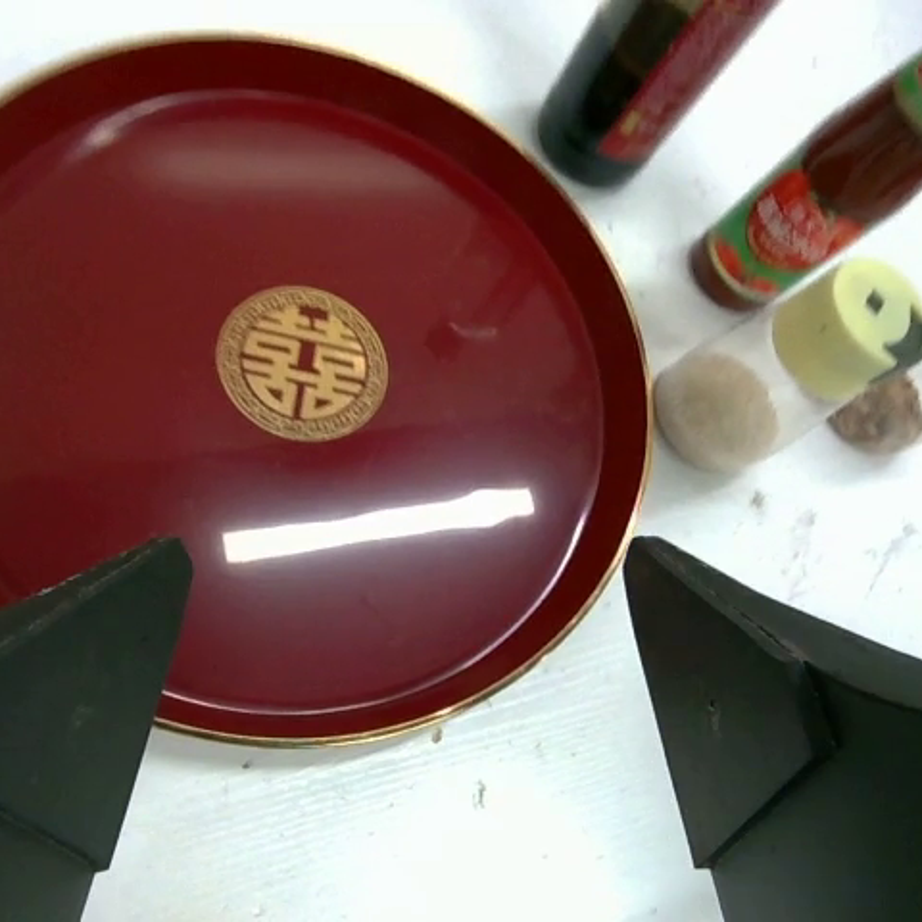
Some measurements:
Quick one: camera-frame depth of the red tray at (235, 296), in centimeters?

31.2 centimeters

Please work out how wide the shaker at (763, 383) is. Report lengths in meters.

0.051 meters

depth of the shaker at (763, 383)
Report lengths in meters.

0.307 meters

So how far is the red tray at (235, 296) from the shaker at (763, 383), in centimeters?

22.1 centimeters

